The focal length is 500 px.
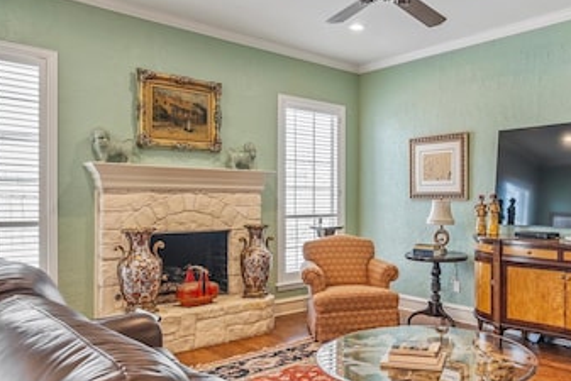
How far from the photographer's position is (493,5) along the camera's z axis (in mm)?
4054

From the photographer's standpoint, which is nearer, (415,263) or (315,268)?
(315,268)

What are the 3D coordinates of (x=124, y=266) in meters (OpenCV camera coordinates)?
(-1.25, 0.62, 4.36)

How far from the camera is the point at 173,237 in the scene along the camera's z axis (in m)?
4.94

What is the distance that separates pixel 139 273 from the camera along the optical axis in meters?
4.33

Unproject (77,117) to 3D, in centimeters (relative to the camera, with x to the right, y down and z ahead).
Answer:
(-164, -59, 453)

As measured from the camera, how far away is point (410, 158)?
5.49 m

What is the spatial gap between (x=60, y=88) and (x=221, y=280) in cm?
214

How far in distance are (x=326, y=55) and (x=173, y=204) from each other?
8.10 ft

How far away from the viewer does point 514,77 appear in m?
4.46

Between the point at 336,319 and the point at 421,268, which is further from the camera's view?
the point at 421,268

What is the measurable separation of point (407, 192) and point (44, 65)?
3557mm

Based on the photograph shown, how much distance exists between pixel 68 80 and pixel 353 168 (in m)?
3.14

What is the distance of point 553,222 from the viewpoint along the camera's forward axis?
3971 millimetres

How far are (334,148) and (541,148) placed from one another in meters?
2.55

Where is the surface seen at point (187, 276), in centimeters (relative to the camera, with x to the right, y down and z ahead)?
(-84, 78, 474)

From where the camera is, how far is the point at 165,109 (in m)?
4.90

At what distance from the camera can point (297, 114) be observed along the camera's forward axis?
18.9ft

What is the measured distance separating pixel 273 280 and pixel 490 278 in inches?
94.5

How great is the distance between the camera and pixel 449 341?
8.69 ft
